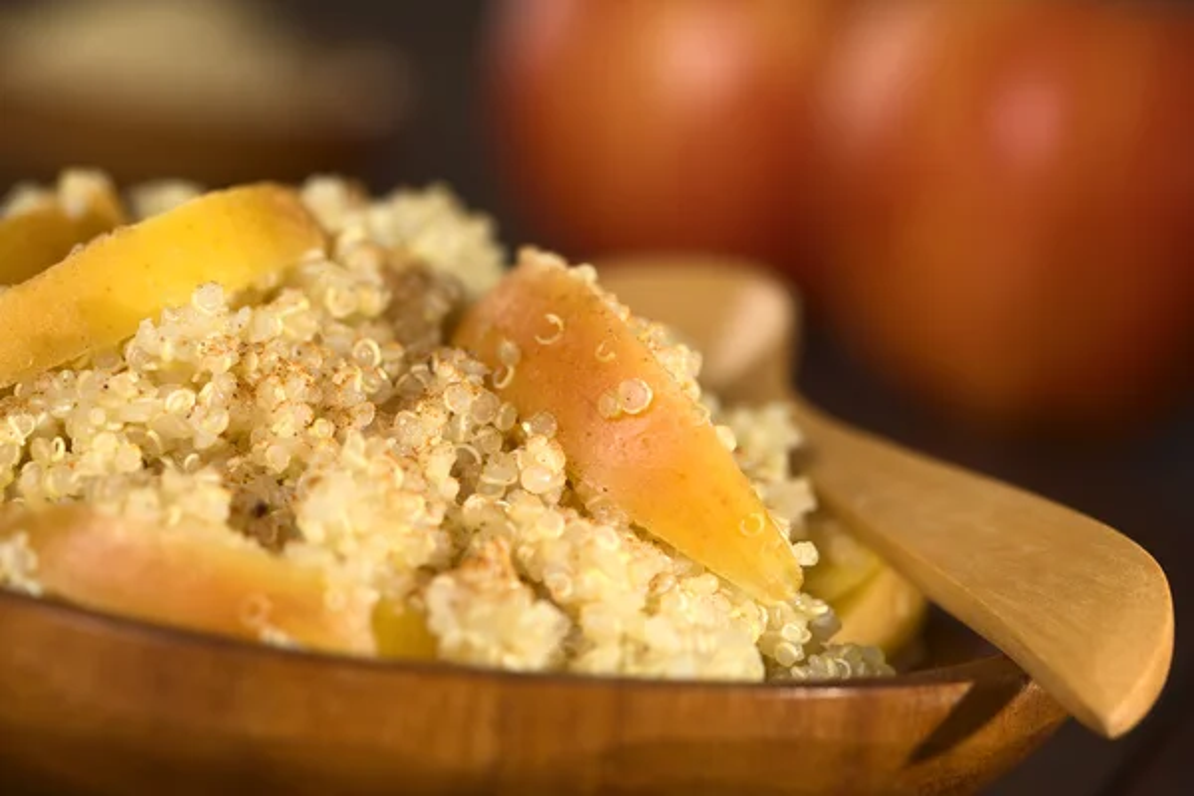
please estimate depth for the apple slice with yellow peel at (x=625, y=422)
Answer in cm. Answer in a sentence.
The apple slice with yellow peel at (x=625, y=422) sits about 30.2 cm away.
Find the distance between the wooden spoon and the camera. Answer in cm. Tell me briefly.
Looks like 34.1 cm.
Point (x=277, y=498) — depth (cm)? Answer in a sentence.
It's roughly 28.8 cm from the lens.
Camera distance of point (x=253, y=468) (cm)? Tell me briefly.
Roughly 29.3 cm from the viewpoint.
What distance is there between the wooden spoon at (x=944, y=512) and point (x=253, y=468) (cm)? Tell me briefly.
About 10.6 cm.
At what distance from the camera does point (x=323, y=319) appear (cm)? Answer in a sentence.
It's 32.2 cm away.
